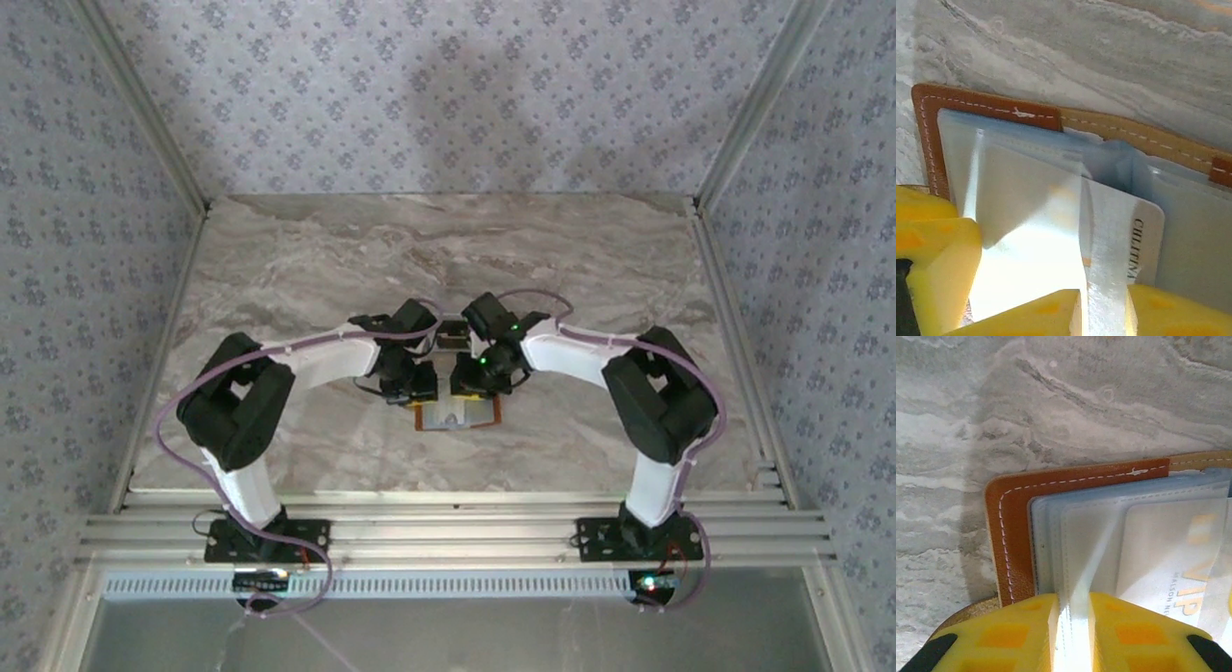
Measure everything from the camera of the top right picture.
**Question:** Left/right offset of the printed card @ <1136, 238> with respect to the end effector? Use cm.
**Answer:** Right by 0.7 centimetres.

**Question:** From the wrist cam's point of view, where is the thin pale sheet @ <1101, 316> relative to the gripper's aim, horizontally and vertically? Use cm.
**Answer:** Left by 0.1 centimetres, down by 1.0 centimetres.

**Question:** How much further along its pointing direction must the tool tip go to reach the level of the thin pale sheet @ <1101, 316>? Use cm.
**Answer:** 0.6 centimetres.

